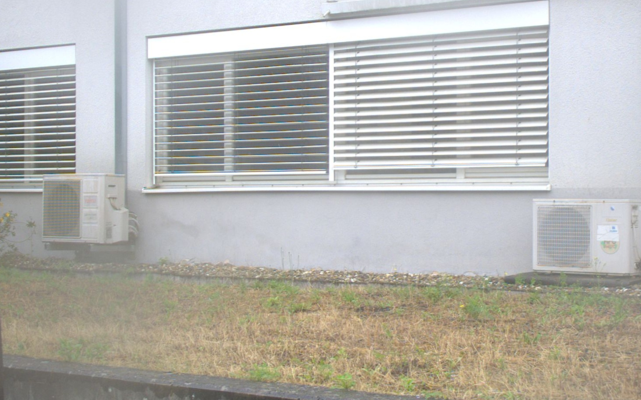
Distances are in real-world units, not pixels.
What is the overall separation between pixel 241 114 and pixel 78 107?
2045 millimetres

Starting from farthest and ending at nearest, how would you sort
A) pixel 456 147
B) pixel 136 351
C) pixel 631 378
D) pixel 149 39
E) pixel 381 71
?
pixel 149 39, pixel 381 71, pixel 456 147, pixel 136 351, pixel 631 378

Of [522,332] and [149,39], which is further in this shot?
[149,39]

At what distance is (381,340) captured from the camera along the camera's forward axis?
8158 millimetres

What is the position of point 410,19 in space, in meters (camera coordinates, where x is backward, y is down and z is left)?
(-12.19, -1.45, -0.73)

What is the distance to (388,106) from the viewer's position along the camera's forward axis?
12515 mm

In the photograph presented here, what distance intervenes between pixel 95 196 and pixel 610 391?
8.41 metres

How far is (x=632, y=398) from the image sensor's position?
5.90 meters

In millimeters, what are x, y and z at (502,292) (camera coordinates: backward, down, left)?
(-10803, 662, -1300)

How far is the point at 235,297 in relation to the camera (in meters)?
11.0

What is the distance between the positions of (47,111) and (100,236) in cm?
213

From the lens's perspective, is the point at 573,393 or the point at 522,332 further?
the point at 522,332

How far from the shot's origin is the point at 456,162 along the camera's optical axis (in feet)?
39.5

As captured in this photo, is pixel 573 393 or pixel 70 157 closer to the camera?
pixel 573 393

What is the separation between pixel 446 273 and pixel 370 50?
6.55 feet

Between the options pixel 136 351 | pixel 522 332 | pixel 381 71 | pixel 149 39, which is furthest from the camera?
pixel 149 39

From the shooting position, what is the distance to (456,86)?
11991mm

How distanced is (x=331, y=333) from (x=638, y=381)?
7.98 feet

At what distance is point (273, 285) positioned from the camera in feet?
38.8

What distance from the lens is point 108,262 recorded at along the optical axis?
14.4 m

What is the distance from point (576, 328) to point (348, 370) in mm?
2285

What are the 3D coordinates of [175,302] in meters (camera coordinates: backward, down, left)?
(-10.76, 0.73, 1.04)

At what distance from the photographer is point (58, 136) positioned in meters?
14.9
